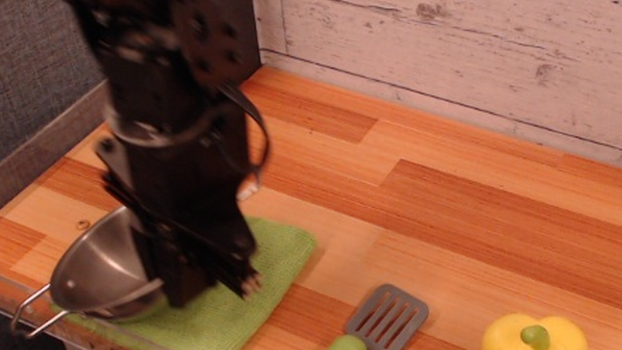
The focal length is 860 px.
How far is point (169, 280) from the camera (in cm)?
39.3
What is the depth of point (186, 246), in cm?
37.2
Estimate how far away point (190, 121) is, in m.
0.338
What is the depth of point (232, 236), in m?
0.358
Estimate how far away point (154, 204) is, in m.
0.367
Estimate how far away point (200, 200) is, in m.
0.372
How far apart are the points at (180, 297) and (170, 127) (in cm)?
9.6
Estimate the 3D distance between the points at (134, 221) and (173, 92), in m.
0.085
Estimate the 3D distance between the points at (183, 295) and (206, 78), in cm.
11.3
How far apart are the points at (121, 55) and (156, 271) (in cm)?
12.4
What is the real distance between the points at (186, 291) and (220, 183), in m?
0.055
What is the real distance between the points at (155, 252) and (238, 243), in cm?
6.3
